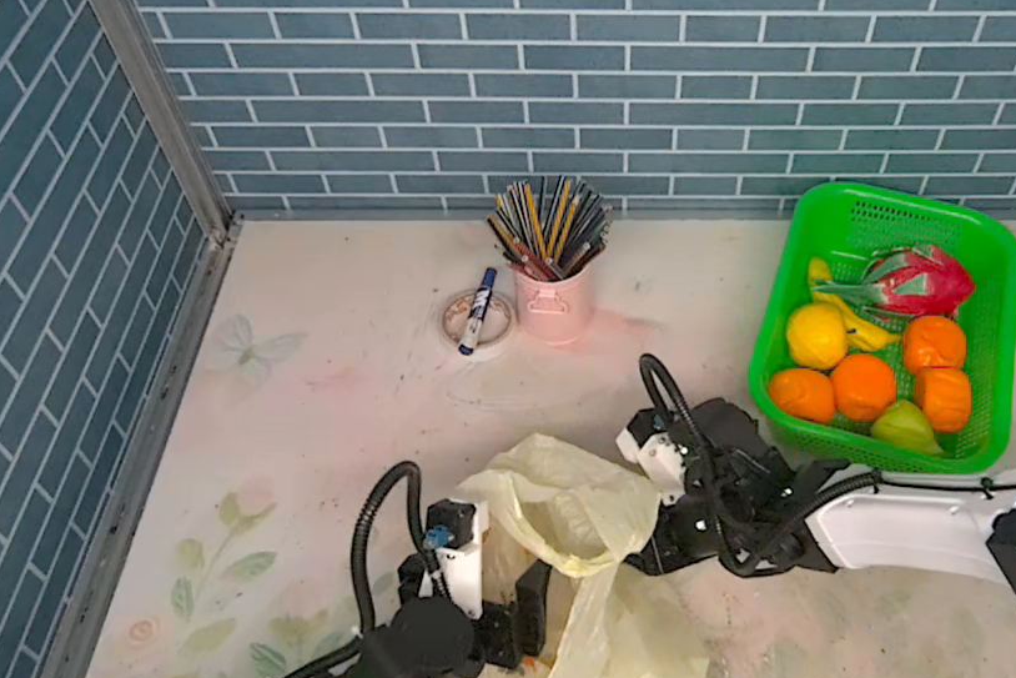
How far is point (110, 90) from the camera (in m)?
1.024
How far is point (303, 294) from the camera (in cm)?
115.3
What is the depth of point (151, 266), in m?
1.123
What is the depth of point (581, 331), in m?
1.102
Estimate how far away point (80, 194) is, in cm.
96.8
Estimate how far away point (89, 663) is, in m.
0.866
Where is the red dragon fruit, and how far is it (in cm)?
(910, 281), 106.8 cm
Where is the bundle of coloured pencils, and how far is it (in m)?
(552, 230), 1.056 m
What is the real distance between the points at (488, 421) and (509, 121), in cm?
37.8
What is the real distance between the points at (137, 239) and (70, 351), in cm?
19.4
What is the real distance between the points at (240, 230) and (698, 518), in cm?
77.1
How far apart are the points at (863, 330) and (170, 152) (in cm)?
88.1
